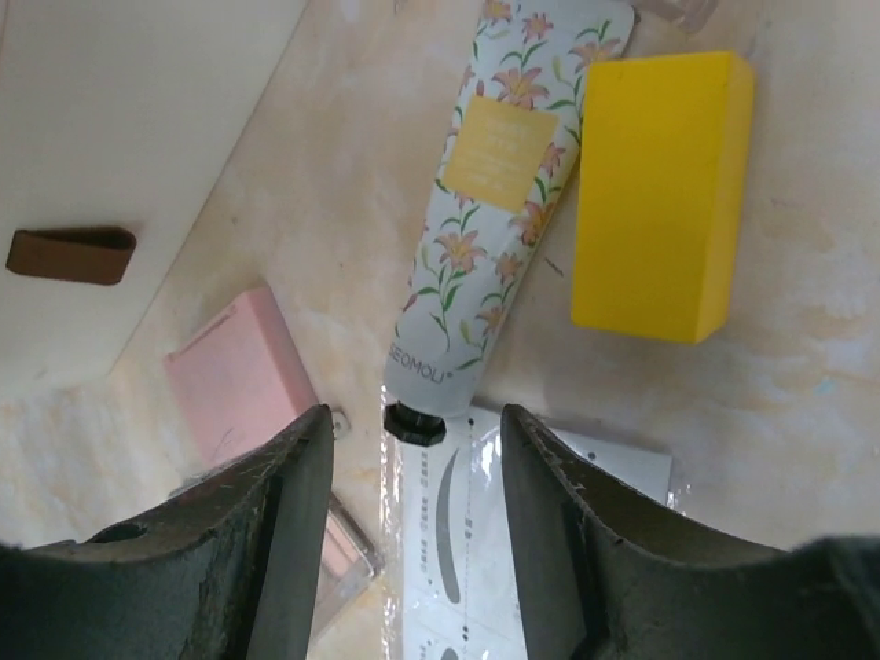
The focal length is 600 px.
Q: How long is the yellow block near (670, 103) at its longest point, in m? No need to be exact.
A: Roughly 0.05 metres.
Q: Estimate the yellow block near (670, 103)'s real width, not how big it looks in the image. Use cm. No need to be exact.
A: Roughly 3 centimetres.
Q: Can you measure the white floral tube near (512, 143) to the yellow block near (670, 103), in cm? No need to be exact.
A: Roughly 4 centimetres.
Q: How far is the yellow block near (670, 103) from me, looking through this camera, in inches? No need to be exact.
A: Roughly 4 inches.
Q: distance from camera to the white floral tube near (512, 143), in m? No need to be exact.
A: Roughly 0.14 metres.
